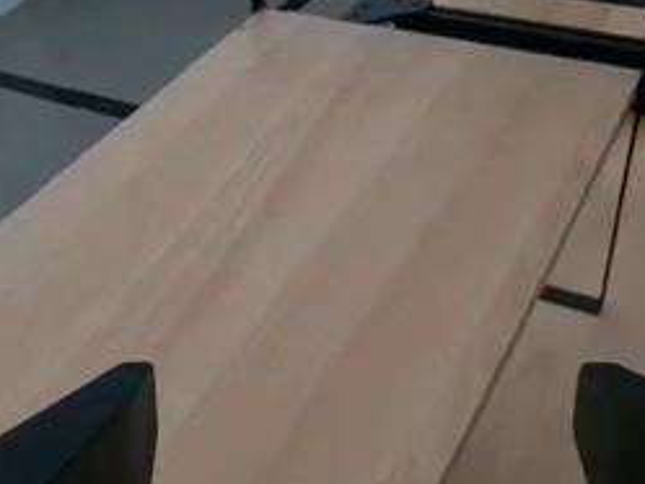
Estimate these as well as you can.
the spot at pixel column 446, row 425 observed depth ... 9.3in
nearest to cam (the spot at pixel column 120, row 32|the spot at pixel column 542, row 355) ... the spot at pixel column 542, row 355
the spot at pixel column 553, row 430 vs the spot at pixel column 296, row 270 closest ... the spot at pixel column 296, row 270
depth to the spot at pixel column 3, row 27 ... 102.2in
